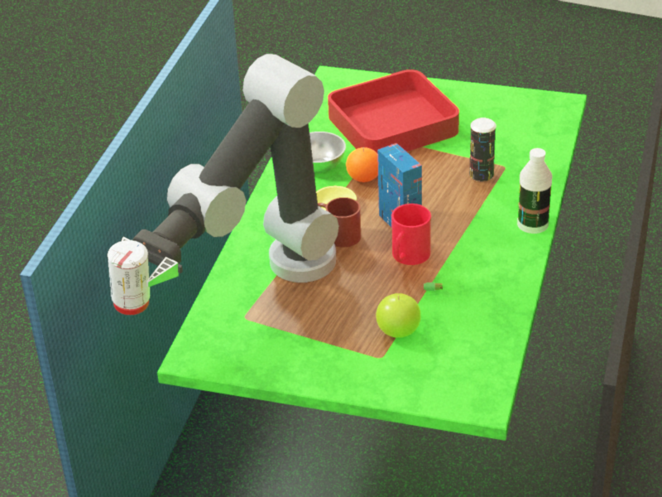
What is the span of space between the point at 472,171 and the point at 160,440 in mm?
986

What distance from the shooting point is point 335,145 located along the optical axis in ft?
10.25

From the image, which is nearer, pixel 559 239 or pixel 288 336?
pixel 288 336

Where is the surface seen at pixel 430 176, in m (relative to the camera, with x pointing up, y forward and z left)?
(0.155, 3.065, -0.216)

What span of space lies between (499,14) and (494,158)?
7.107 feet

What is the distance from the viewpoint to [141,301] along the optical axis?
2512mm

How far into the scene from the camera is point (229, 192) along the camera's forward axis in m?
2.61

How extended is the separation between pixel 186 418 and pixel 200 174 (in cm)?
104.8

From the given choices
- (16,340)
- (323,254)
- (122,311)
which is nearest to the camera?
(122,311)

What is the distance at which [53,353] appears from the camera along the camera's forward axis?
8.771 ft

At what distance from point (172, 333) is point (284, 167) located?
2.654 ft

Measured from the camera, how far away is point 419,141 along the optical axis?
123.76 inches

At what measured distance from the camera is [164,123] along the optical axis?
10.108 feet

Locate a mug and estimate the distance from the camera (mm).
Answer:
(411, 234), 2780 mm

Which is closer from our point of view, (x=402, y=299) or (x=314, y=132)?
(x=402, y=299)

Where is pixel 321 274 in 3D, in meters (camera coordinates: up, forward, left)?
(-0.051, 2.795, 0.019)

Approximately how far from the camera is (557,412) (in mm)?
3493

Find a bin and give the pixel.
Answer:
(394, 112)

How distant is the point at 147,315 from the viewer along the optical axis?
3142 mm
